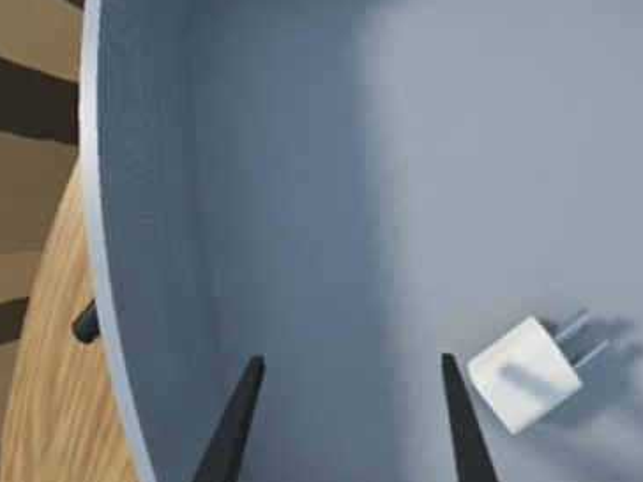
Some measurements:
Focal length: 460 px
depth to the charger at x=530, y=369: 133 mm
lens-to-bin at x=467, y=180 distance: 162 mm
depth to the point at x=331, y=444: 179 mm
distance from camera to the point at x=544, y=346: 132 mm
the point at x=149, y=323 depth value: 144 mm
depth to the point at x=310, y=263: 178 mm
camera depth of the point at x=622, y=34: 143 mm
more distant of the point at x=302, y=311 / the point at x=177, y=375: The point at x=302, y=311
